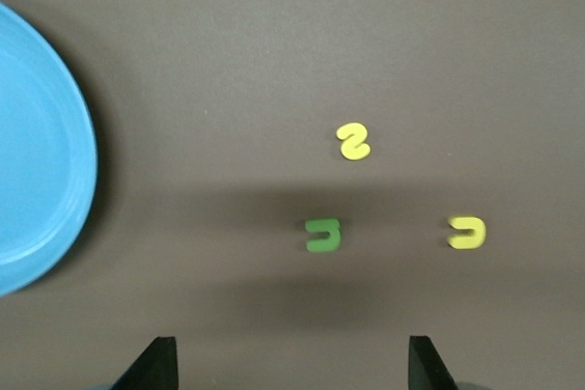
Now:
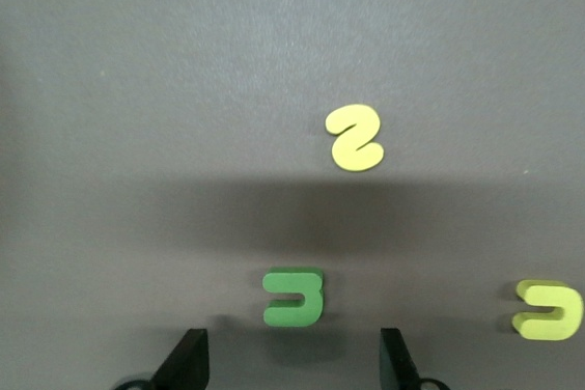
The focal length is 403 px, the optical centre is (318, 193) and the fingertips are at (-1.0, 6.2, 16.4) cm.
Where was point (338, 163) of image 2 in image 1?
[345, 155]
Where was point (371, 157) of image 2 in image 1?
[363, 151]
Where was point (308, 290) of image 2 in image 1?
[331, 229]
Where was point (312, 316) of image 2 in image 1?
[335, 245]
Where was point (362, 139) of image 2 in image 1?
[358, 141]
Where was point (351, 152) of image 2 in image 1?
[352, 149]
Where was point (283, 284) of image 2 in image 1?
[316, 226]
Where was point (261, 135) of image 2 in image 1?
[300, 142]
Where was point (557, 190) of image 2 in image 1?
[466, 163]
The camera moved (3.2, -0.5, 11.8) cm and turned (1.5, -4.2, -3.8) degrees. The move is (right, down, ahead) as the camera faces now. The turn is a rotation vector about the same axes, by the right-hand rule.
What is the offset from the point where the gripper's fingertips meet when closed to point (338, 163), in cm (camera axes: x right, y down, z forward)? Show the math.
Match in image 1: (345, 155)
Lens distortion: small
Corrected for the turn = (345, 155) rotated by (-1.5, 4.2, 3.8) degrees = (377, 168)
Parallax in x = 377 − 338 = 39 px
Pixels from centre = 377 − 318 = 59 px
Depth = (focal length × move right − pixels from centre × move ahead) / parallax = (403 × 3.2 − 59 × 11.8) / 39 = (1289.6 − 696.2) / 39 = 593.4 / 39 = 15.2 cm
Right of the camera = (x − centre x) × depth / focal length = (338 − 318) × 15.2 / 403 = 0.8 cm
Down from the camera = (y − centre y) × depth / focal length = (163 − 193) × 15.2 / 403 = -1.1 cm
From the fingertips = (right, down, depth) − fingertips = (0.8, -1.1, 15.2) − (-1.0, 6.2, 16.4) = (1.8, -7.3, -1.2) cm
Between the fingers? no
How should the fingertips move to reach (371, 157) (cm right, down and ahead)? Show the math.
Match in image 1: (363, 151)
Lens distortion: small
Corrected for the turn = (363, 151) rotated by (-1.5, 4.2, 3.8) degrees = (395, 165)
Parallax in x = 395 − 371 = 24 px
Pixels from centre = 395 − 318 = 77 px
Depth = (focal length × move right − pixels from centre × move ahead) / parallax = (403 × 3.2 − 77 × 11.8) / 24 = (1289.6 − 908.6) / 24 = 381 / 24 = 15.9 cm
Right of the camera = (x − centre x) × depth / focal length = (371 − 318) × 15.9 / 403 = 2.1 cm
Down from the camera = (y − centre y) × depth / focal length = (157 − 193) × 15.9 / 403 = -1.4 cm
From the fingertips = (right, down, depth) − fingertips = (2.1, -1.4, 15.9) − (-1.0, 6.2, 16.4) = (3.1, -7.6, -0.5) cm
Between the fingers? no
